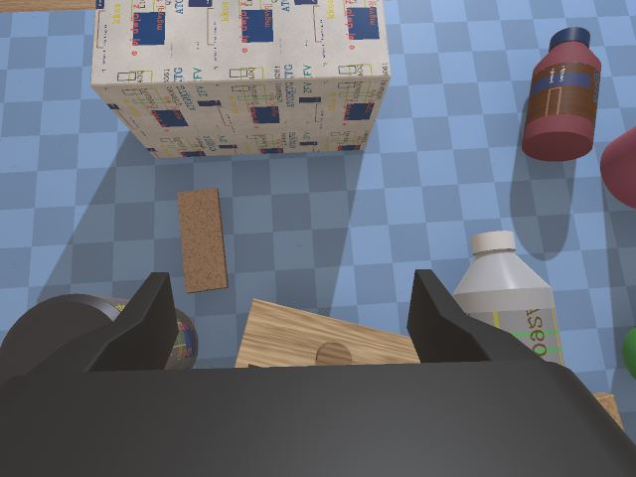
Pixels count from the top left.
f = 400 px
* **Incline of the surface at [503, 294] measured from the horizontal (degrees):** 24°
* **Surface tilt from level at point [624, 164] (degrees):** 87°
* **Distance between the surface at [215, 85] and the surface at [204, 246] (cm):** 13 centimeters
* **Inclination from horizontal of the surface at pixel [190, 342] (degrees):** 90°
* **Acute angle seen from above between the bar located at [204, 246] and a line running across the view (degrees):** 82°
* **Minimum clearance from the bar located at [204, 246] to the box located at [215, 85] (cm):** 3 centimeters
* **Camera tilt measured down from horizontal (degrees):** 78°
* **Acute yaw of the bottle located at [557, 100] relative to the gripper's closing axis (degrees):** 75°
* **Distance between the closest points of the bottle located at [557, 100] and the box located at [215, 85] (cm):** 13 centimeters
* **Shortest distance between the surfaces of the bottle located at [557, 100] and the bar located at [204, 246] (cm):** 26 centimeters
